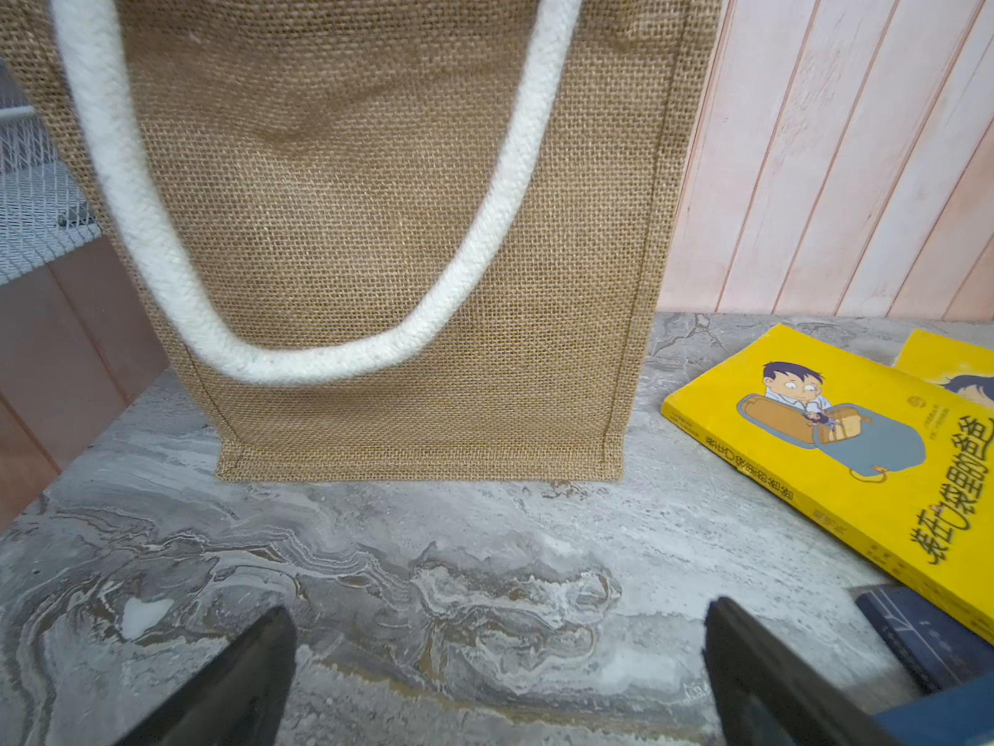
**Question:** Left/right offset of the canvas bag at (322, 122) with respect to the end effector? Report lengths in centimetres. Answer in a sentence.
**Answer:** With respect to the gripper tips, the lateral displacement of the canvas bag is 6.6 centimetres left.

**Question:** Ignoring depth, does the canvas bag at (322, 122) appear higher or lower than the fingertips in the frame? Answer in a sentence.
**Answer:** The canvas bag at (322, 122) is higher in the frame.

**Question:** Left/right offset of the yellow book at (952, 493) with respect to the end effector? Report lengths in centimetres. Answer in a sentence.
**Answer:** With respect to the gripper tips, the lateral displacement of the yellow book at (952, 493) is 25.3 centimetres right.

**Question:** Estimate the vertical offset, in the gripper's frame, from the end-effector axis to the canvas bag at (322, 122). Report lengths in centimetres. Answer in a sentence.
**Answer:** The gripper's vertical error to the canvas bag at (322, 122), expressed in its own frame, is 9.8 centimetres up.

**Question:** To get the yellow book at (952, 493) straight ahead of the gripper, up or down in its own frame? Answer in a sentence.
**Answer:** For pointing at the yellow book at (952, 493), the required vertical shift in the tool frame is down.

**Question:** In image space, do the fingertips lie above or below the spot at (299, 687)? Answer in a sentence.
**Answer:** In the image, the fingertips are above the spot at (299, 687).

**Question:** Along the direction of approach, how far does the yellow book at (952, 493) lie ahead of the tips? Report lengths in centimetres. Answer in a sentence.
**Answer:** For the fingertips to be even with the yellow book at (952, 493), the arm must advance 11.9 centimetres.

